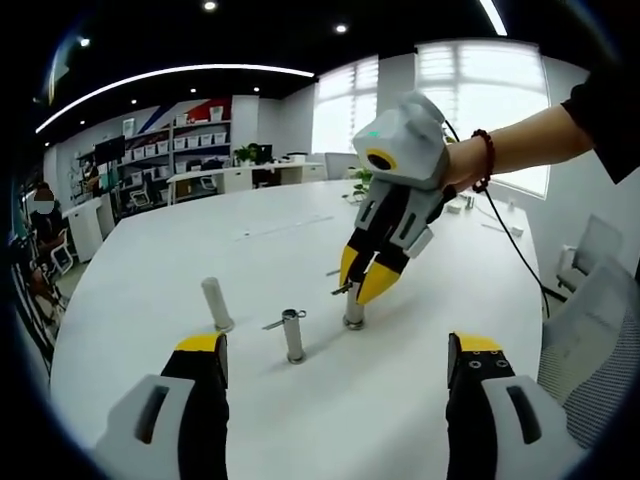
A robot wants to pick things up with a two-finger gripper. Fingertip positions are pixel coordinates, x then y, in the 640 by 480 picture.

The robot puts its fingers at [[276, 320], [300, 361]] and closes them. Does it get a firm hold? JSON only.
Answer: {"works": true}

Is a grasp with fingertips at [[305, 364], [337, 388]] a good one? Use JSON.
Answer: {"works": false, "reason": "misses"}

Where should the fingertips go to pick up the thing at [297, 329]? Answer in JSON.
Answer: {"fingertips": [[282, 327], [305, 347]]}

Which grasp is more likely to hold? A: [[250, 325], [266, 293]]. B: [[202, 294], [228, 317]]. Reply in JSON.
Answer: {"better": "B", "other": "misses"}

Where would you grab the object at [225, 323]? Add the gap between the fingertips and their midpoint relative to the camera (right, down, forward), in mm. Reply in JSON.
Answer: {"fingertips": [[199, 309], [233, 299]], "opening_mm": 42, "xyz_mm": [-128, 67, 201]}

